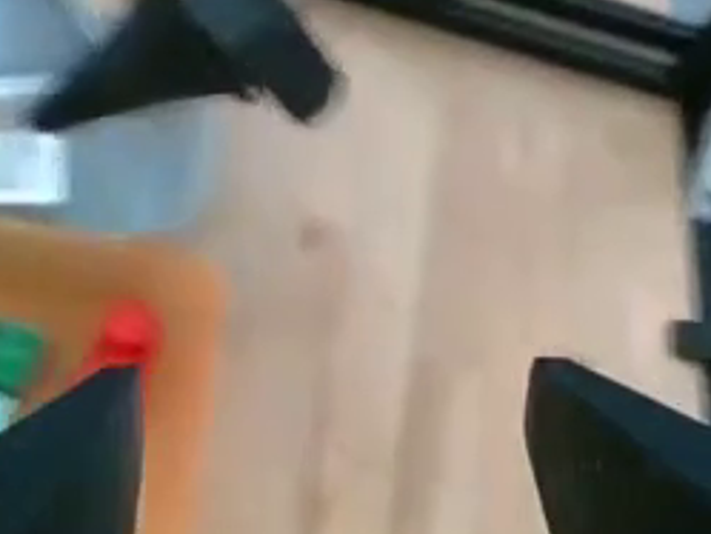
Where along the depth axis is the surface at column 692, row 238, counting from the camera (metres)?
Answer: approx. 0.670 metres
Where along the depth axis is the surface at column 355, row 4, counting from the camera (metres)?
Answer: approx. 0.697 metres
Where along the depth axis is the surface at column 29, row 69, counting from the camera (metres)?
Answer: approx. 0.317 metres
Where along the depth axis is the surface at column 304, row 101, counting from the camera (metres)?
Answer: approx. 0.286 metres
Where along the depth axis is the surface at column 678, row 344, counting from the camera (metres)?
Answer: approx. 0.611 metres
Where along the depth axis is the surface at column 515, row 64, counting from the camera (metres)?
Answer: approx. 0.715 metres
